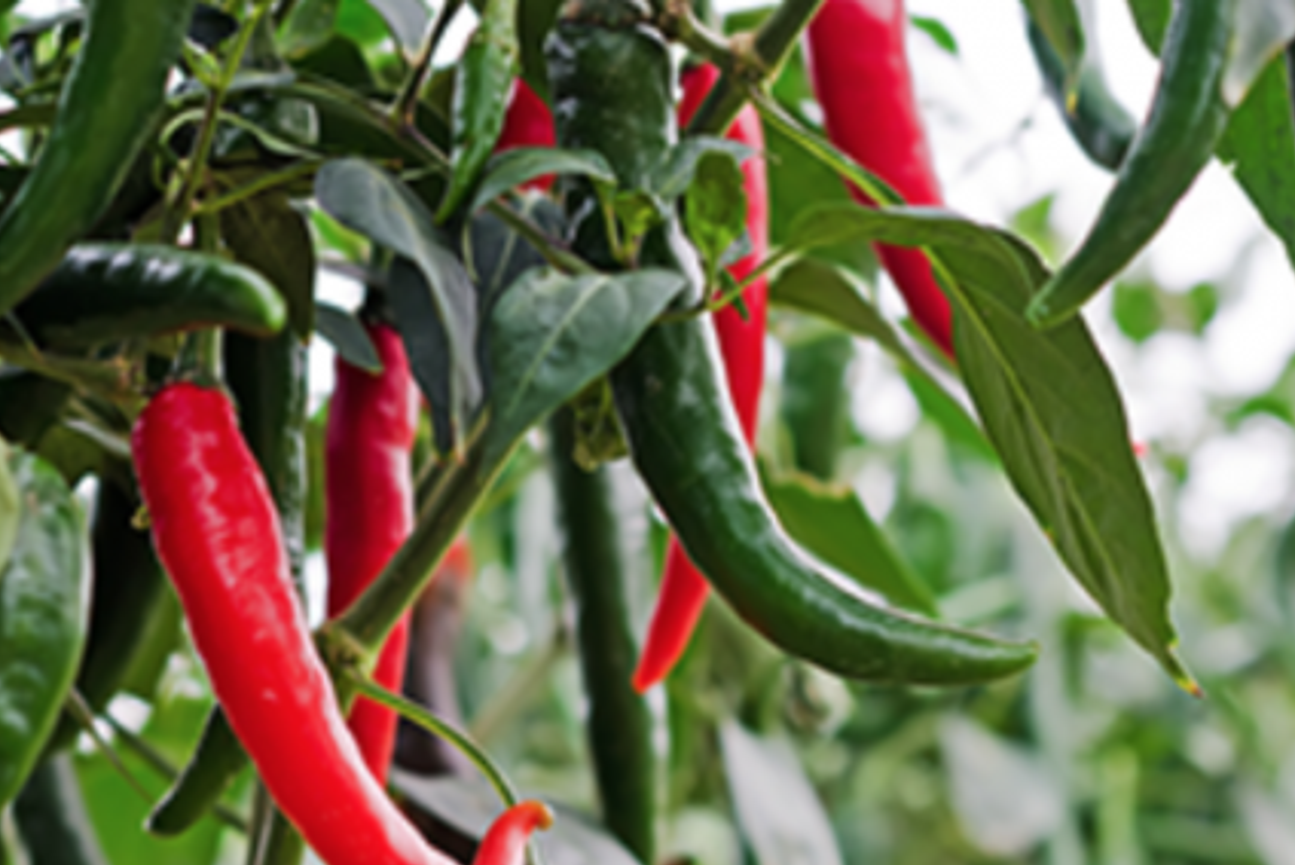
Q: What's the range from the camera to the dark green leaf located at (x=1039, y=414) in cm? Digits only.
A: 54.0
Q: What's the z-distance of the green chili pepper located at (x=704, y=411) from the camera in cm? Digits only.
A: 52.2
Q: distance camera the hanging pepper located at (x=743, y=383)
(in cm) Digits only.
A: 58.5
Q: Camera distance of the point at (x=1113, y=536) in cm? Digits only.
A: 53.2
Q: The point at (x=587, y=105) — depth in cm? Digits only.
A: 53.0
